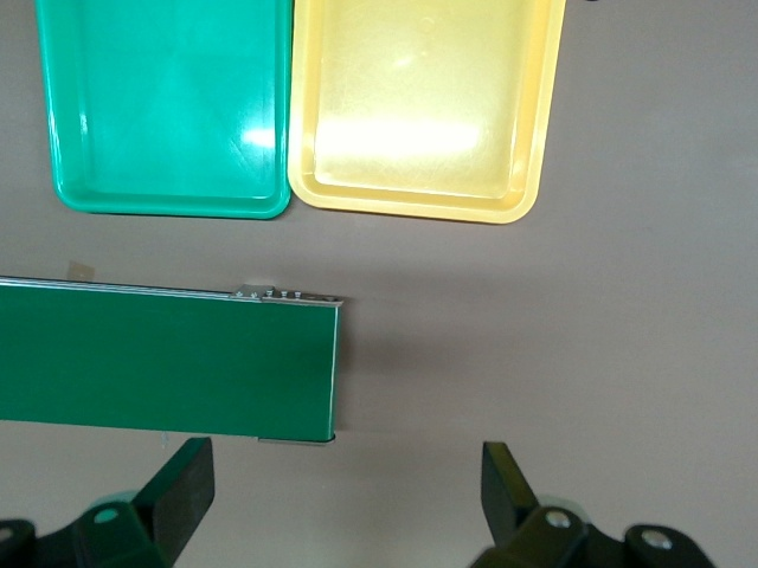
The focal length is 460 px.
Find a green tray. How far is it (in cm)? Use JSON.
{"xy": [167, 91], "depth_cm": 48.9}
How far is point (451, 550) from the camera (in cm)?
59.5
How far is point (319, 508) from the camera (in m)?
0.58
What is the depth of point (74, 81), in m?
0.48
